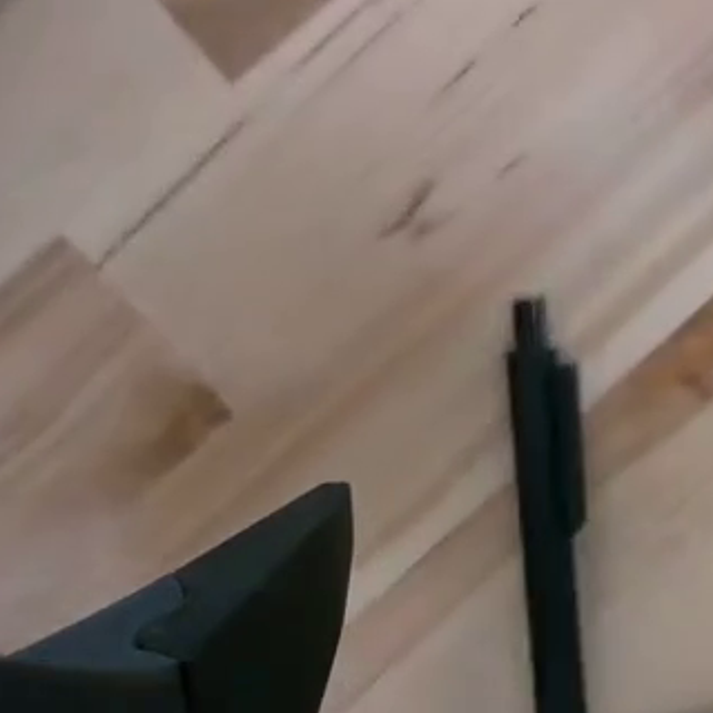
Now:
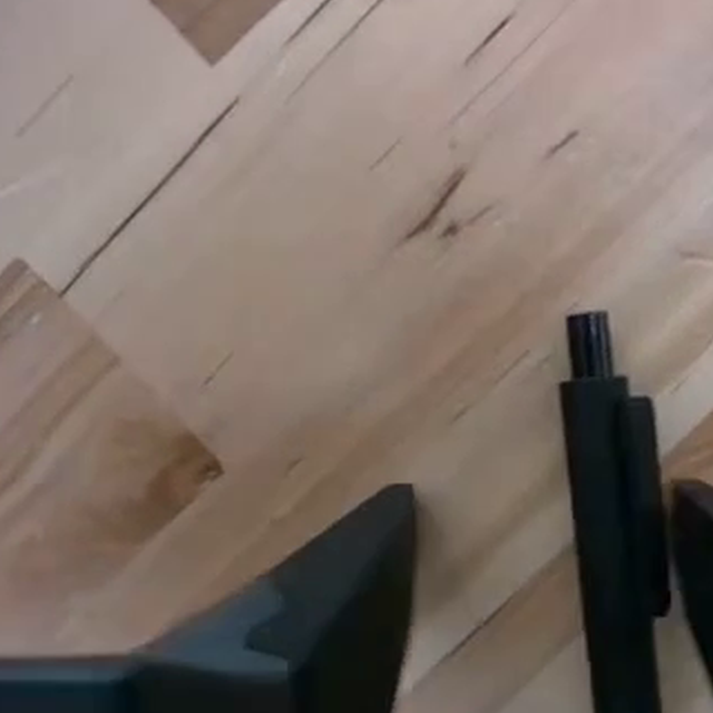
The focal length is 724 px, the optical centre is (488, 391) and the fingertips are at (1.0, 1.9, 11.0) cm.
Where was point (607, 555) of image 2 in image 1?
[540, 490]
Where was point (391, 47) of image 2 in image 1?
[378, 81]
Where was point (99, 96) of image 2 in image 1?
[133, 105]
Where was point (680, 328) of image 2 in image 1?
[601, 312]
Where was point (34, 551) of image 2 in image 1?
[65, 481]
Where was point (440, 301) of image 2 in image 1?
[410, 286]
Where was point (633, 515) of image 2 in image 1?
[562, 453]
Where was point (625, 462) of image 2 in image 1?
[556, 416]
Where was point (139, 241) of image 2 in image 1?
[164, 226]
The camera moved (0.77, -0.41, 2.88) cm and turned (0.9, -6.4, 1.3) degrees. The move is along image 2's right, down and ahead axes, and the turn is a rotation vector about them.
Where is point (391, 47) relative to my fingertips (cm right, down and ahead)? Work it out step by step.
Same point in image 1: (378, 81)
Lens distortion: small
With the camera's turn undone = (378, 81) rotated by (-0.9, 6.4, -1.3) degrees = (453, 99)
Parallax in x = 453 - 391 = 62 px
Pixels from centre = 453 - 488 = -35 px
Depth = (focal length · move right - pixels from centre · move ahead) / parallax = (724 · 0.77 - (-35) · 2.88) / 62 = (557.48 - (-100.8)) / 62 = 658.28 / 62 = 10.6 cm
Right of the camera = (x - centre x) · depth / focal length = (391 - 488) · 10.6 / 724 = -1.4 cm
Down from the camera = (y - centre y) · depth / focal length = (47 - 391) · 10.6 / 724 = -5.0 cm
Offset = (right, down, depth) - fingertips = (-1.4, -5.0, 10.6) - (1.0, 1.9, 11.0) = (-2.4, -6.9, -0.4) cm
Would closing now pinch that exact spot? no
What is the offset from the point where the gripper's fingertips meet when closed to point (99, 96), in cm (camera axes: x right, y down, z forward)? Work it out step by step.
Same point in image 1: (133, 105)
Lens distortion: small
With the camera's turn undone = (133, 105) rotated by (-0.9, 6.4, -1.3) degrees = (224, 138)
Parallax in x = 224 - 99 = 125 px
Pixels from centre = 224 - 488 = -264 px
Depth = (focal length · move right - pixels from centre · move ahead) / parallax = (724 · 0.77 - (-264) · 2.88) / 125 = (557.48 - (-760.32)) / 125 = 1317.8 / 125 = 10.5 cm
Right of the camera = (x - centre x) · depth / focal length = (99 - 488) · 10.5 / 724 = -5.6 cm
Down from the camera = (y - centre y) · depth / focal length = (96 - 391) · 10.5 / 724 = -4.3 cm
Offset = (right, down, depth) - fingertips = (-5.6, -4.3, 10.5) - (1.0, 1.9, 11.0) = (-6.6, -6.2, -0.5) cm
Would closing now pinch that exact spot? no
